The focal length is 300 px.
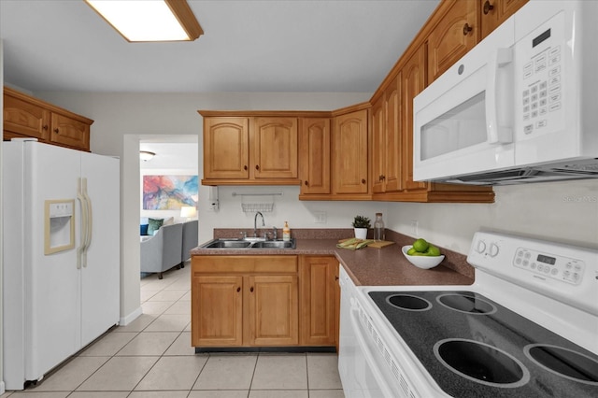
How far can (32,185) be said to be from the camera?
6.62 ft

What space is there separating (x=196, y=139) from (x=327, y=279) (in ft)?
6.55

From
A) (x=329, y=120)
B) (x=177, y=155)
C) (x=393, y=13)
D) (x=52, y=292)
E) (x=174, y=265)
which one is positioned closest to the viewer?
(x=393, y=13)

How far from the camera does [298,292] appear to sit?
7.97ft

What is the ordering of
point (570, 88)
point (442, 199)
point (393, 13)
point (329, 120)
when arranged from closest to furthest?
point (570, 88) < point (442, 199) < point (393, 13) < point (329, 120)

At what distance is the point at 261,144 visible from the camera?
279 centimetres

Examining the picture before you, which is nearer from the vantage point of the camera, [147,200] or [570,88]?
[570,88]

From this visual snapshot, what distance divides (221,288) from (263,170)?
111 centimetres

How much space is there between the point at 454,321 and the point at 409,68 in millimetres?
1321

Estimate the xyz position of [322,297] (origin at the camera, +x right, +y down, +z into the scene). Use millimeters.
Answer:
(195, 806, 2424)

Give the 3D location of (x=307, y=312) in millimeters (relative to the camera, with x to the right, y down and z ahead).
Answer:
(73, 930, 2428)

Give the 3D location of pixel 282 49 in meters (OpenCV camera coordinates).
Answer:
(-0.12, -1.12, 2.23)

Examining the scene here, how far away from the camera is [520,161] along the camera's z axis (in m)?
0.73

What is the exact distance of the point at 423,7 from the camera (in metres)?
1.75

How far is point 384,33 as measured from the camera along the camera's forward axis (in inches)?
79.8

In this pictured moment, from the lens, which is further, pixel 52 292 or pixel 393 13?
pixel 52 292

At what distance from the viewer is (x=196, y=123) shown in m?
3.08

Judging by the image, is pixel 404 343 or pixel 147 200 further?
pixel 147 200

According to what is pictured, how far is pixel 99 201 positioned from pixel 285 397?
226cm

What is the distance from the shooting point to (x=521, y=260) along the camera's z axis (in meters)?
1.09

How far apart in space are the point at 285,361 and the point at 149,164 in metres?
6.41

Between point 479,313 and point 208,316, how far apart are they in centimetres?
200

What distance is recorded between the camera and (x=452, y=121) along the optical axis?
1.06 meters
